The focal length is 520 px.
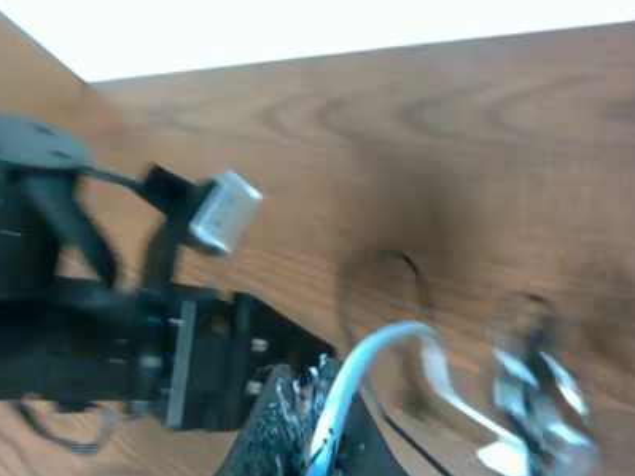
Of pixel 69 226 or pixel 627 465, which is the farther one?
pixel 627 465

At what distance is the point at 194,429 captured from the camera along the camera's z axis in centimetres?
23.6

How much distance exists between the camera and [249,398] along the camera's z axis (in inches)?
9.66

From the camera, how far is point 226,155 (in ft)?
2.201

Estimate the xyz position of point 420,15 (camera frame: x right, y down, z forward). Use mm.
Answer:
(112, -242, 560)

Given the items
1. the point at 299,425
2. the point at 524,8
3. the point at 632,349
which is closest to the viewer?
the point at 299,425

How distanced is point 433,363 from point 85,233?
1.015ft

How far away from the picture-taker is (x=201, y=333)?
0.236 m

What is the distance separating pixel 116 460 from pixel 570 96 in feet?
1.885

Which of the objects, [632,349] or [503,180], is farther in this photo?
[503,180]

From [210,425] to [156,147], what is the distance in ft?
1.948

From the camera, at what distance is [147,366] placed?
239mm

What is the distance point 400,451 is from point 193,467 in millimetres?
205

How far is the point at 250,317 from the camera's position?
0.814 feet

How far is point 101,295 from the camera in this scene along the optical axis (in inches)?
9.15

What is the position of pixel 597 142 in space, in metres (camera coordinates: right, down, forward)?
(0.238, -0.081, 0.446)

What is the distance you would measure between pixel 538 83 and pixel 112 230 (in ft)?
1.855

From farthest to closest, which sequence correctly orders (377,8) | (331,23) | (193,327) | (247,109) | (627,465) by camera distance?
(247,109), (331,23), (377,8), (627,465), (193,327)

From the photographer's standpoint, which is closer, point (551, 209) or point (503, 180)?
point (551, 209)

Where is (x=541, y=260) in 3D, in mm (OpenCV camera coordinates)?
(181, 18, 424)

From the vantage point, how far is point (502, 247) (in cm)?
44.5

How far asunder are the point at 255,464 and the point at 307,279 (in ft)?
1.506

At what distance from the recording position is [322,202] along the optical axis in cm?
55.8
